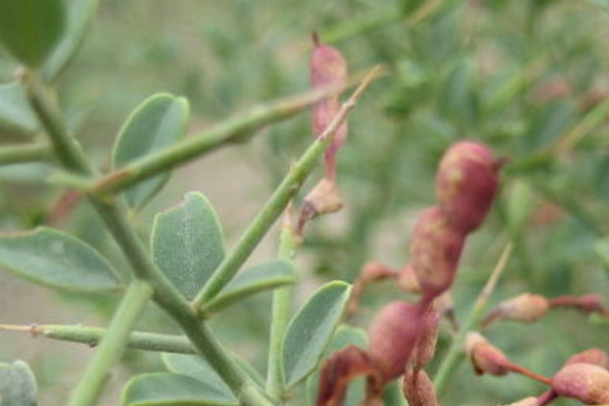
Report the depth difference of pixel (x=10, y=381) with respect to the green stem at pixel (x=205, y=141).
Options: 0.7 in | 1.1 in | 2.2 in | 1.5 in

1.5 in

Report the depth difference of the small oval leaflet at pixel (x=313, y=330) with respect to pixel (x=14, y=109).

0.9 in.

The reddish seed pod at pixel (x=329, y=104) closer than 9 in to the lens?
Options: Yes | No

Yes

Would pixel (x=329, y=315) be more than 10 in from the camera in this shot?
Options: Yes | No

No

Give an estimate of the distance between the reddish seed pod at pixel (x=329, y=104) and the green stem at pixel (x=205, y=141).
Options: 0.8 in | 0.4 in | 1.6 in

1.6 in

